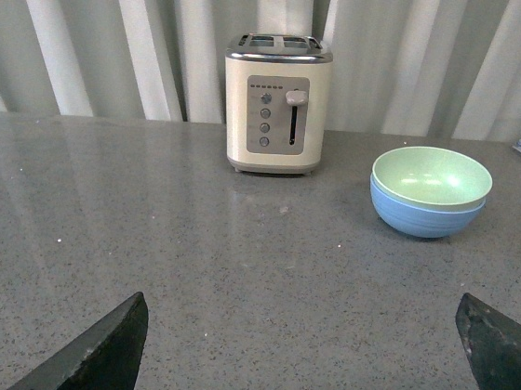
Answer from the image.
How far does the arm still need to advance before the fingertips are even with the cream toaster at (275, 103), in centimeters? 44.8 cm
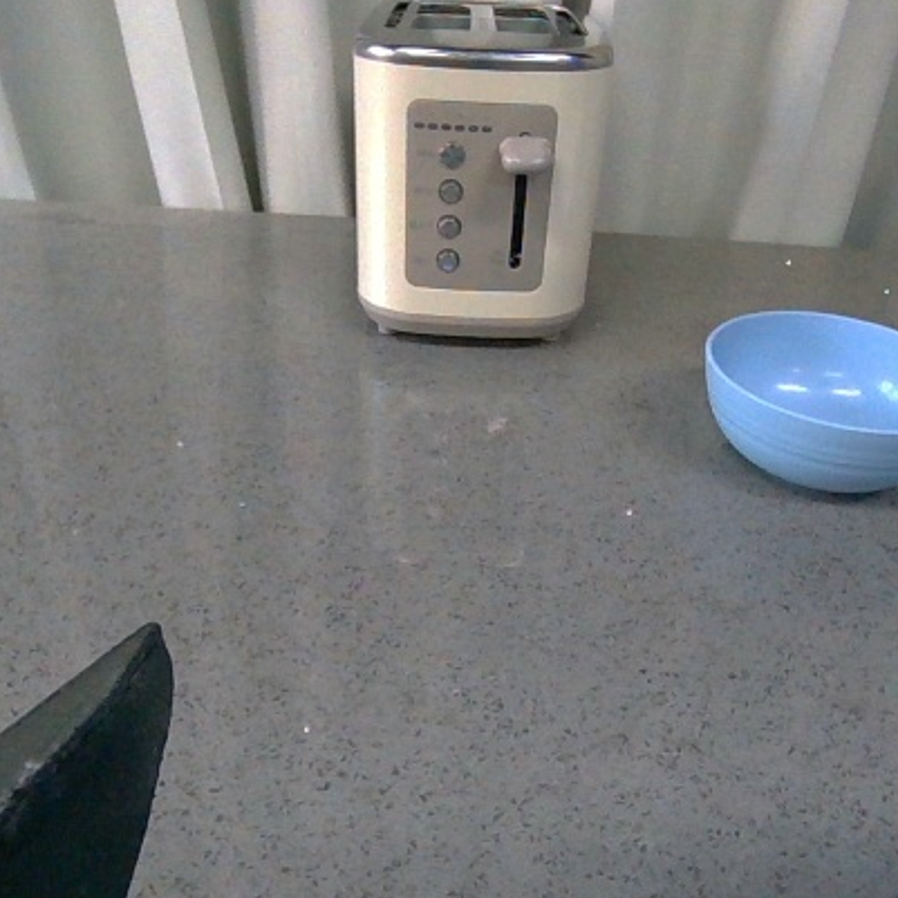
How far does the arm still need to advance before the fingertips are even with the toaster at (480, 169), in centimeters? 44.6 cm
